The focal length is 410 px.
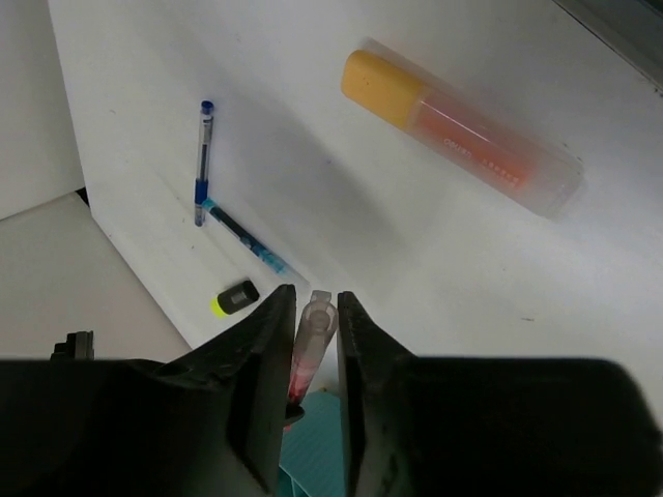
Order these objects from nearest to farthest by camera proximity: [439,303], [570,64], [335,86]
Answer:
[570,64] → [335,86] → [439,303]

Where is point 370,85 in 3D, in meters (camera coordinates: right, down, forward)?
(0.018, -0.078, 0.190)

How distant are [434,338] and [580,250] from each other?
11.5 centimetres

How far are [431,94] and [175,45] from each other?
231 millimetres

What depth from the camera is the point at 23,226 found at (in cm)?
71.6

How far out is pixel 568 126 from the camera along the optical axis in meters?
0.16

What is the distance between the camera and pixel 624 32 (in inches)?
5.28

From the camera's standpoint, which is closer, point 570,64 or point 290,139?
point 570,64

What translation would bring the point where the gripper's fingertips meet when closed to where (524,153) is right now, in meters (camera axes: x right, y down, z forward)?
(0.085, -0.057, 0.015)

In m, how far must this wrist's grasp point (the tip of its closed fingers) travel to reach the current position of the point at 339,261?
0.15

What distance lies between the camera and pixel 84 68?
1.507 ft

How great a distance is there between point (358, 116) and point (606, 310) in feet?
0.51

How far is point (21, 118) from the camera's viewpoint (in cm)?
59.2

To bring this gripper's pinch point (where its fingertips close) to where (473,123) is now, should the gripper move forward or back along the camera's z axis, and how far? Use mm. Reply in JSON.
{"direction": "forward", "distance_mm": 23}

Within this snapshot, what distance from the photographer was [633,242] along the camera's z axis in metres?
0.16

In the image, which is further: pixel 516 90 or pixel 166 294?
pixel 166 294

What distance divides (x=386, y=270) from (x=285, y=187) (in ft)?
0.32

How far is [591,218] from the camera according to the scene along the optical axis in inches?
6.58

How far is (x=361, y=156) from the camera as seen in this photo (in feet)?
0.78

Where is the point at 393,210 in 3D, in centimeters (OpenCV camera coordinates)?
(3.6, -2.4, 24.0)

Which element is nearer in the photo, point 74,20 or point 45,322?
point 74,20

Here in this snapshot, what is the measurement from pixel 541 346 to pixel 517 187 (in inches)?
3.71

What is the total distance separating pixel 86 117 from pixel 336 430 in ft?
1.65

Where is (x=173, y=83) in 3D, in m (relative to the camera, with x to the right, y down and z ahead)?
(-0.134, -0.143, 0.341)

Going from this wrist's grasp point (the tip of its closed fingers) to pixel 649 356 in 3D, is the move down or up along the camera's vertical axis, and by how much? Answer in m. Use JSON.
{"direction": "down", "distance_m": 0.029}

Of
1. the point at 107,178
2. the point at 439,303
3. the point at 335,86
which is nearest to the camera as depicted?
the point at 335,86

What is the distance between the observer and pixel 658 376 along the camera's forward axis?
17.9 centimetres
